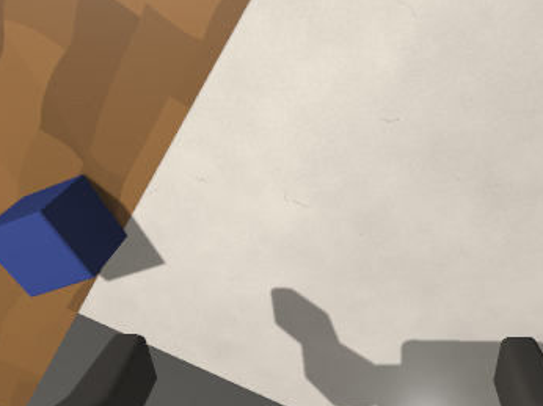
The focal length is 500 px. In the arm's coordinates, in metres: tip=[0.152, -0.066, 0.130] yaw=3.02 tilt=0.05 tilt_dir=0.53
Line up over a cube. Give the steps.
Cube: at (54, 237)
Going straight down, the gripper lands at: (338, 245)
Offset right in the picture ~ -0.083 m
Offset up in the picture ~ 0.018 m
Picture right, in the arm's axes = (cos(yaw), sin(yaw)) = (cos(3.02), sin(3.02)) = (-0.993, 0.121)
Picture up, in the arm's axes = (-sin(yaw), cos(yaw)) = (-0.121, -0.993)
Move = offset right * picture right + offset up * picture up = -0.083 * (-0.993, 0.121) + 0.018 * (-0.121, -0.993) = (0.080, -0.028) m
Target = tip + move = (0.152, -0.066) + (0.080, -0.028) = (0.232, -0.094) m
Distance to move = sqrt(0.080**2 + (-0.028)**2) = 0.085 m
Already lined up (within 0.02 m)? 0.085 >= 0.02, so no
